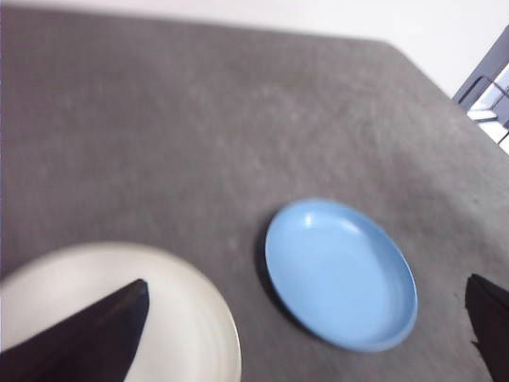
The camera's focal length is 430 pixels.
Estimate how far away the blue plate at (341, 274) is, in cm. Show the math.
Physical size ≈ 20.1 cm
Edge pixels: (278, 212), (404, 338)
Size in pixels = sqrt((404 - 278)^2 + (338 - 212)^2) = 178 px
Distance = focal length * physical size / size in pixels = 430 * 20.1 / 178 = 48.6 cm
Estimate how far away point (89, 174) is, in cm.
46.9
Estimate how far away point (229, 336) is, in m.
0.41
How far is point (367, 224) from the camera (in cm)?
58.2
